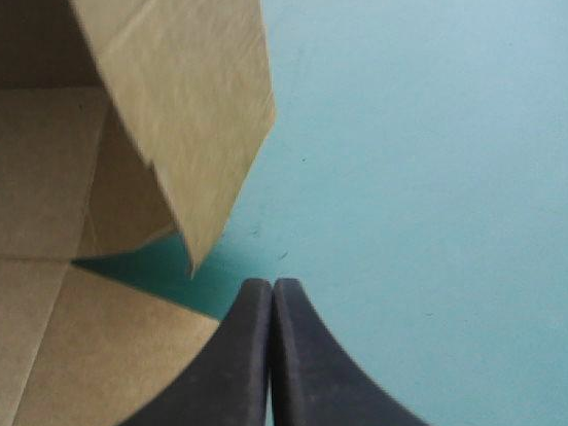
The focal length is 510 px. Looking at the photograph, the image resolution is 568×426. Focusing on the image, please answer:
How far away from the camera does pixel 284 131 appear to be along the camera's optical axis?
0.365 metres

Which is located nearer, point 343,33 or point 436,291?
point 436,291

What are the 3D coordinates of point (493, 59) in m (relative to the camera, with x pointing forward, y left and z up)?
(0.411, -0.168, 0.124)

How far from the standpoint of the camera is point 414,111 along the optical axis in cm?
38.0

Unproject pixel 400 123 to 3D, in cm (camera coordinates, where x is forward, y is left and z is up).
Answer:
(37.2, -8.5, 6.5)

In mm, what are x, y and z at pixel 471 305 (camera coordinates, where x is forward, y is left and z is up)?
(300, -107, -52)

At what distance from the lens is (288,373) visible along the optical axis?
0.082m

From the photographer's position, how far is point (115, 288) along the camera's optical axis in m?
0.292

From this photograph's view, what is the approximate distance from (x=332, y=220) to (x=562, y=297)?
0.137m

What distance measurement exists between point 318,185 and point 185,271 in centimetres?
10.4

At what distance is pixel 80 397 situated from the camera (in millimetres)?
261

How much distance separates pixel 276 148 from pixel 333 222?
70mm

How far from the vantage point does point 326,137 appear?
36.3 cm

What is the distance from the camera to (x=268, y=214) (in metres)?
0.327

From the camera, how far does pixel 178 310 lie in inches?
11.34

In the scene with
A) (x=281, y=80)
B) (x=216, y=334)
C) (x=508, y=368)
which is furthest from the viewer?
(x=281, y=80)

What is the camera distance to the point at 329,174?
34.6 cm

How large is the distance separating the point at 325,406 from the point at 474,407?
0.230 metres

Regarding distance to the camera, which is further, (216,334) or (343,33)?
(343,33)

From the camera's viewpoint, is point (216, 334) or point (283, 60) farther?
point (283, 60)

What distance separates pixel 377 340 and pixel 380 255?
5.2cm

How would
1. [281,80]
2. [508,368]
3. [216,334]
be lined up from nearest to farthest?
[216,334]
[508,368]
[281,80]
